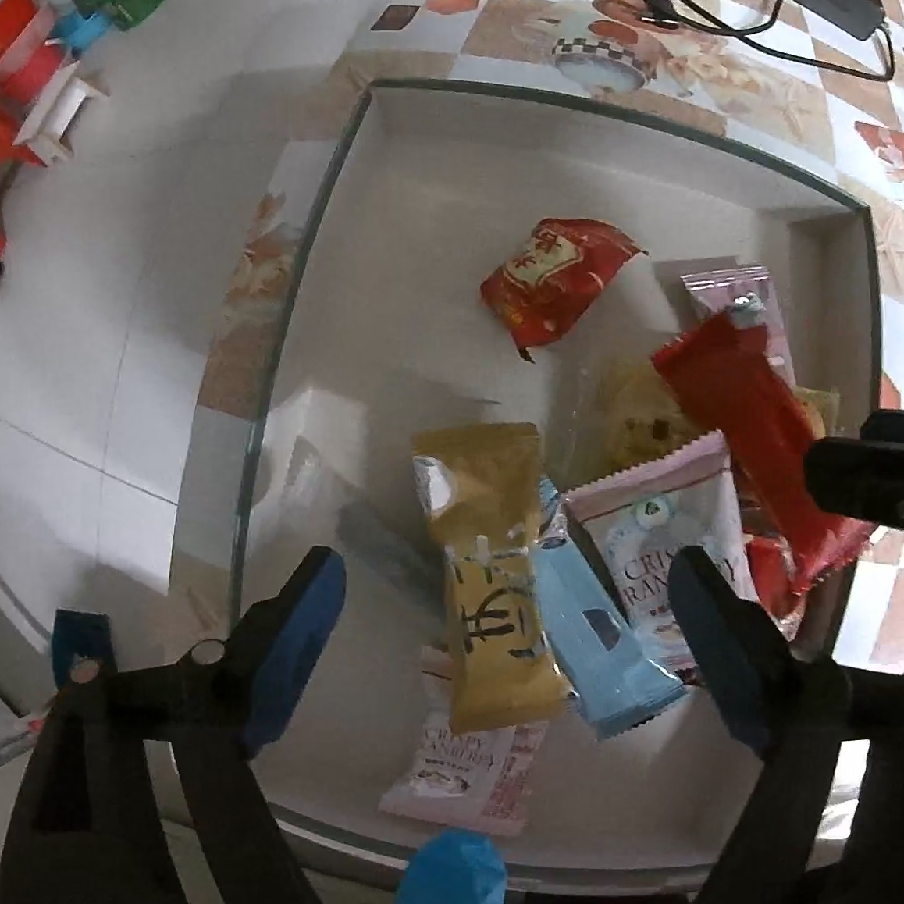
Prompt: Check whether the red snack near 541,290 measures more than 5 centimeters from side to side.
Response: no

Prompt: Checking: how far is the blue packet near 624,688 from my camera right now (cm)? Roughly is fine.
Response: 15 centimeters

